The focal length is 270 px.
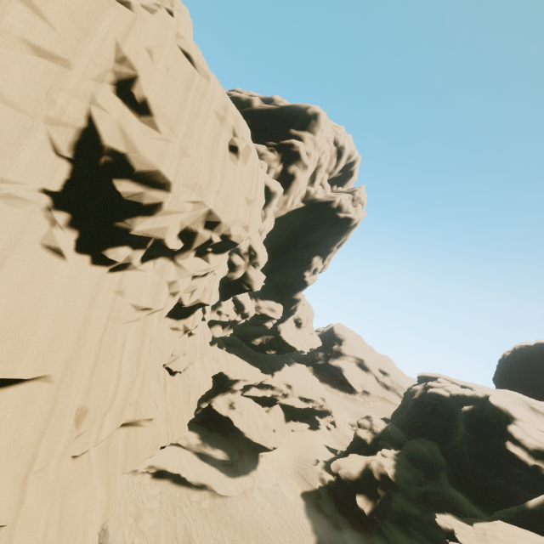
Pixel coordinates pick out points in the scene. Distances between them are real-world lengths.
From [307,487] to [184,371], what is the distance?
2374 centimetres

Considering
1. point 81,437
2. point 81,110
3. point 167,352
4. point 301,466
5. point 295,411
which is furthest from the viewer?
point 295,411

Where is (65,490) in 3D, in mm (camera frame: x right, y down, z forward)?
(-5217, 5517, 6855)

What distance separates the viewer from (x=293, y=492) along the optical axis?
30.4 meters

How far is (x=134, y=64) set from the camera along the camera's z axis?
9664 mm

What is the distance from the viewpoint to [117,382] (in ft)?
28.6

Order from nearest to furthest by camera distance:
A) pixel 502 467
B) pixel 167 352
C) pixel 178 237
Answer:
pixel 178 237 < pixel 167 352 < pixel 502 467

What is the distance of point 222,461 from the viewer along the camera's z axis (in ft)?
101

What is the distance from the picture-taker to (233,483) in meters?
28.8

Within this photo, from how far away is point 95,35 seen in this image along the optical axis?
8.45 m

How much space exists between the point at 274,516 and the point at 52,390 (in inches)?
1174

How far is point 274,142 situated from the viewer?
30.2 m

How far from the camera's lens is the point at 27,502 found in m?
5.86

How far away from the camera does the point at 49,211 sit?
827 centimetres

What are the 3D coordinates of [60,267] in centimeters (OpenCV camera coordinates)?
(-648, -14, 834)

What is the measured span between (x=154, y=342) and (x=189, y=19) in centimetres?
2770

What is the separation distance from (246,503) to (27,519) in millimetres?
28571

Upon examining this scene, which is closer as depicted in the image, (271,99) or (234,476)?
(234,476)

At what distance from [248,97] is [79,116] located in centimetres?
2699

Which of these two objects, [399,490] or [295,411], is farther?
[295,411]

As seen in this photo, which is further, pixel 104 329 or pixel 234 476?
pixel 234 476

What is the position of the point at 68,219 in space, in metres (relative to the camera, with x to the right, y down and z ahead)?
(-6.43, -1.65, 8.59)

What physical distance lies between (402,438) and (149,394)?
1499 inches
